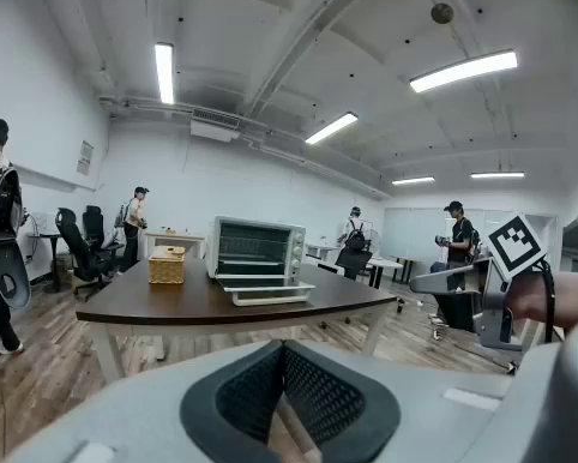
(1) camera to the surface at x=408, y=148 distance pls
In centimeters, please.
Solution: It's about 423.6 cm away.
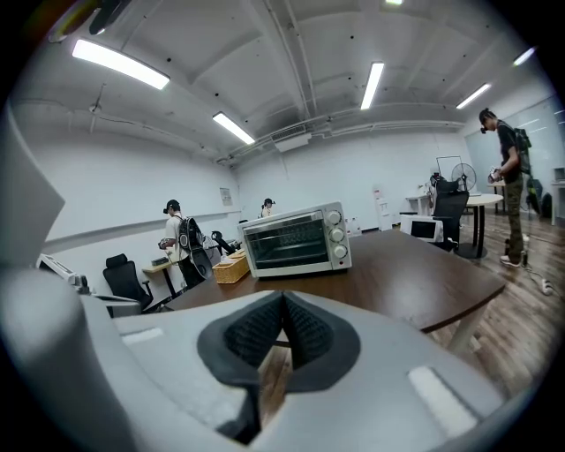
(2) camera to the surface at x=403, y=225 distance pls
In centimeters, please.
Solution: It's about 118.1 cm away.
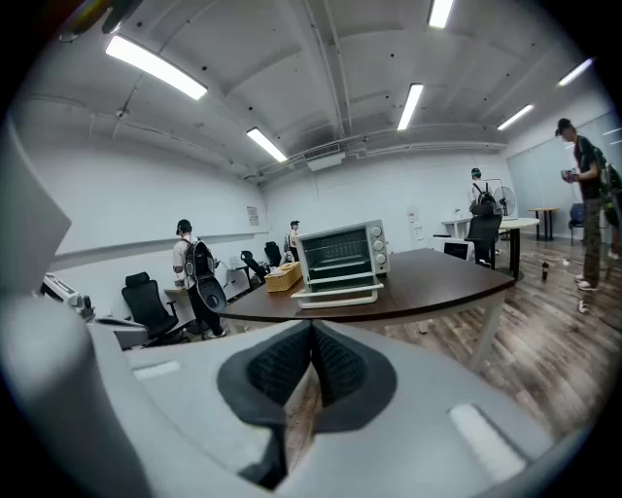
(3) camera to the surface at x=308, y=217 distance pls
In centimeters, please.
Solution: It's about 425.7 cm away.
